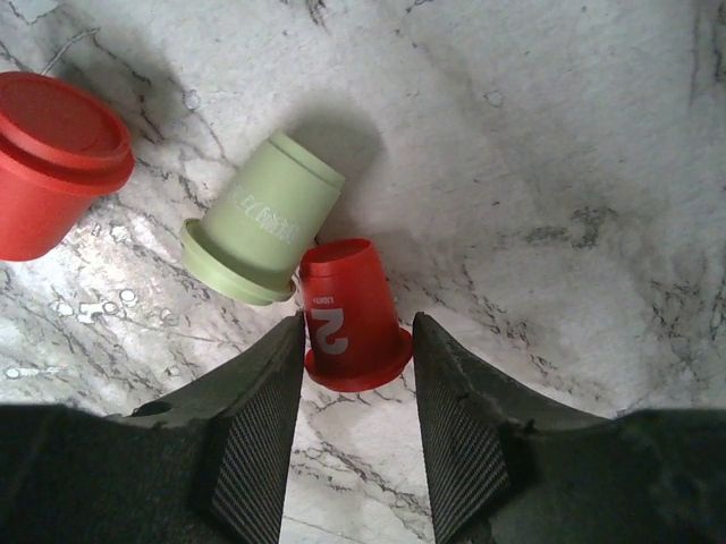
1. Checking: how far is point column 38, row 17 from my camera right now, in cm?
11.2
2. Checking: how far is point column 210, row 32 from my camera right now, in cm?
11.8
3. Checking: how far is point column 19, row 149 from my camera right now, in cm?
9.5
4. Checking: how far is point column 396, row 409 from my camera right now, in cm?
19.0
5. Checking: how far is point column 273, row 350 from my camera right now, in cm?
10.8
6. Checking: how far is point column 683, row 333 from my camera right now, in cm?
18.9
